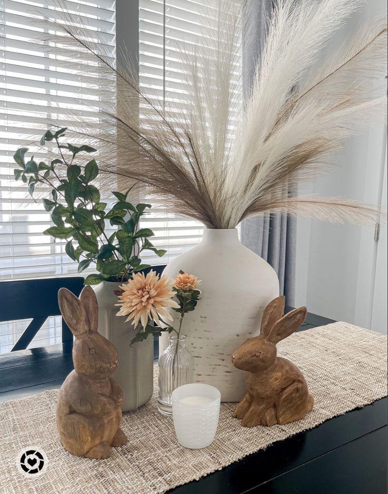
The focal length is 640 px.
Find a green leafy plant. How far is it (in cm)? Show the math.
Location: (87, 212)
Opposite edges: (27, 148), (135, 271)
Size in pixels = √((135 − 27)² + (271 − 148)²) = 164 px
Real size ≈ 25.9 cm
Distance from the camera = focal length × real size / size in pixels = 640 × 25.9 / 164 = 101.1 cm
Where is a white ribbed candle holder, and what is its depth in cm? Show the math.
Location: (195, 414)
Opposite edges: (194, 448), (197, 383)
Size in pixels = √((197 − 194)² + (448 − 383)²) = 65 px
Real size ≈ 9.9 cm
Distance from the camera = focal length × real size / size in pixels = 640 × 9.9 / 65 = 97.5 cm
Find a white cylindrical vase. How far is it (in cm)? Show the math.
Location: (222, 307)
Opposite edges: (221, 399), (229, 230)
Size in pixels = √((229 − 221)² + (399 − 230)²) = 169 px
Real size ≈ 29.0 cm
Distance from the camera = focal length × real size / size in pixels = 640 × 29.0 / 169 = 109.8 cm
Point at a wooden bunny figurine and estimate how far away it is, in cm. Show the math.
Location: (89, 383)
Opposite edges: (83, 289), (94, 457)
Size in pixels = √((94 − 83)² + (457 − 289)²) = 168 px
Real size ≈ 24.6 cm
Distance from the camera = focal length × real size / size in pixels = 640 × 24.6 / 168 = 93.7 cm
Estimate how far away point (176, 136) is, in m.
1.080
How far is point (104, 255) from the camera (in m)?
1.009
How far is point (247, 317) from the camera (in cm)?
108.2
